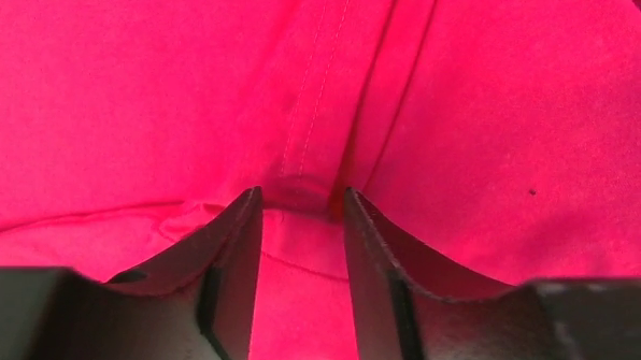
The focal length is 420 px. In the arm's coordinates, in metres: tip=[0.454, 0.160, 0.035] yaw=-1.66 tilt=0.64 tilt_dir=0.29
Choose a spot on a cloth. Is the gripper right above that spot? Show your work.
Cloth: at (171, 47)
Spot straight below the gripper: (308, 189)
Error right in the picture: about -0.057 m
Error up in the picture: about 0.050 m
Picture right, in the arm's axes = (cos(yaw), sin(yaw)) = (cos(-1.66), sin(-1.66)) = (-0.089, -0.996)
Picture up, in the arm's axes = (-sin(yaw), cos(yaw)) = (0.996, -0.089)
Move = error right * picture right + error up * picture up = -0.057 * (-0.089, -0.996) + 0.050 * (0.996, -0.089) = (0.055, 0.052) m
Target = tip + move = (0.454, 0.160) + (0.055, 0.052) = (0.509, 0.212) m
Length of the move = sqrt(0.055^2 + 0.052^2) = 0.076 m
Lined up (within 0.02 m)? 0.076 >= 0.02, so no
